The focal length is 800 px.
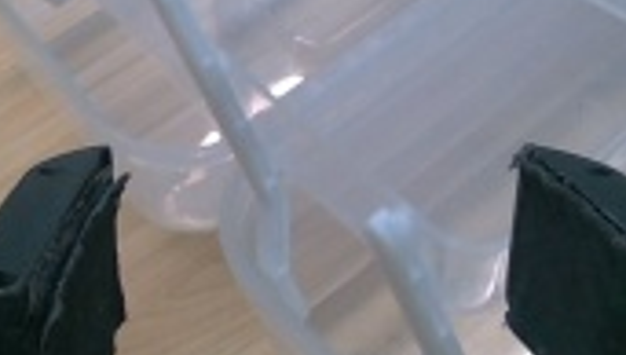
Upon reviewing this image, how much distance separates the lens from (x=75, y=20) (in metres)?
0.41

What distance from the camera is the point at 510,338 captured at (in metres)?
0.29

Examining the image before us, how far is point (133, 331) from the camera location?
0.999 ft

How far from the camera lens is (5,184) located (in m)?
0.35

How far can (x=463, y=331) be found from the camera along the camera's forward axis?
0.977 feet

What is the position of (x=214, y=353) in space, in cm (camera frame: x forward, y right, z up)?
(29.8, -3.8, -6.6)

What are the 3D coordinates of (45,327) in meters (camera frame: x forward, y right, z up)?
(0.073, -0.025, -0.014)

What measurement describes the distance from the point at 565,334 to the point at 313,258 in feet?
0.74

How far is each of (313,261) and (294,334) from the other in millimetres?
120

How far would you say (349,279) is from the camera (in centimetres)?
31.2

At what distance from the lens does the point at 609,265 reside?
0.09 metres

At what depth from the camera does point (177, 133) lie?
357mm

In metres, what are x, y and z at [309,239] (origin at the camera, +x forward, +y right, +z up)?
(0.324, -0.002, -0.025)

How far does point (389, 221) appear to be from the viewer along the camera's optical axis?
152mm
